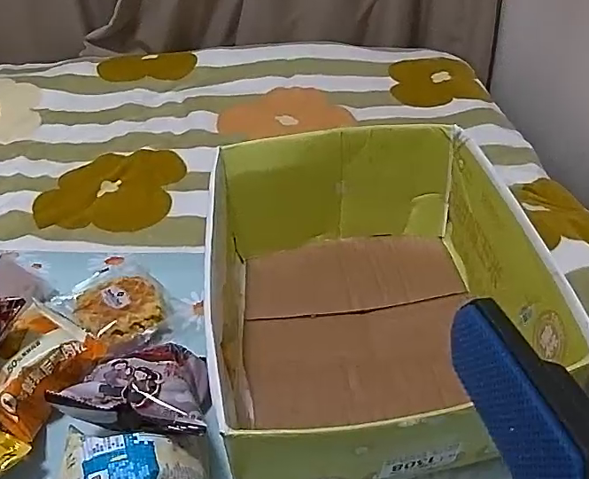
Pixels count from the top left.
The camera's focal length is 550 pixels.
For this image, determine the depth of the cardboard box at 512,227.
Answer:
16.3 inches
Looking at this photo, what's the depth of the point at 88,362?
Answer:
15.8 inches
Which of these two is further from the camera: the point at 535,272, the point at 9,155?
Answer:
the point at 9,155
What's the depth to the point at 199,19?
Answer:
56.7 inches
